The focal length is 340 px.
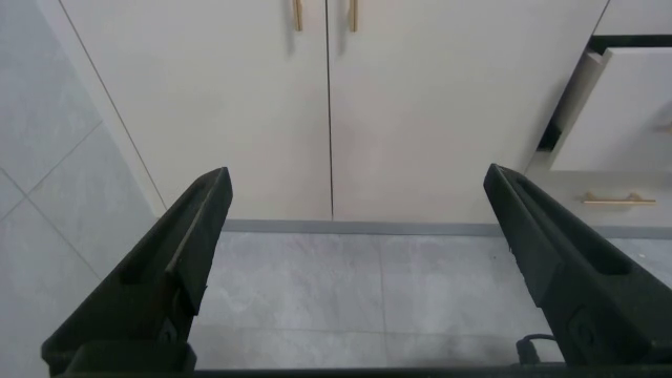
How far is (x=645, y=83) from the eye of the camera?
54.9 centimetres

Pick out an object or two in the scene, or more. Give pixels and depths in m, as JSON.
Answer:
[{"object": "floor", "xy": [314, 284], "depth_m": 0.864}, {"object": "cupboard doors", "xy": [210, 85], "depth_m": 0.605}]

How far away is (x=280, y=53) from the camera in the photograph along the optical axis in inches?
22.07

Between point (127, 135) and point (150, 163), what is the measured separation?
75 mm

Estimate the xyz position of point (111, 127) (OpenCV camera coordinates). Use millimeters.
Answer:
(-447, -130, 672)

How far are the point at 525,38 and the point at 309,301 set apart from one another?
2.274 feet

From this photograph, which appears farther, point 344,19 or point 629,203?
point 629,203

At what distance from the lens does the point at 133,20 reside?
52.8 centimetres

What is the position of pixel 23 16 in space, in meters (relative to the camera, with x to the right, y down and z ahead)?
(-0.458, -0.259, 0.493)

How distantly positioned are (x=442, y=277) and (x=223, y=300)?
1.804 feet

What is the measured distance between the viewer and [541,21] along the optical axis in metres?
0.516

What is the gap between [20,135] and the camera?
0.494 meters

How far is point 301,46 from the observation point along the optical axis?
0.553m

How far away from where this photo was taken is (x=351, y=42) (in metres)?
0.545

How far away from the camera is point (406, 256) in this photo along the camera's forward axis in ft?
2.996

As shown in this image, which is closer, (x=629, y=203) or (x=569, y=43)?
(x=569, y=43)

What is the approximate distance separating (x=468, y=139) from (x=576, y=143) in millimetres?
195
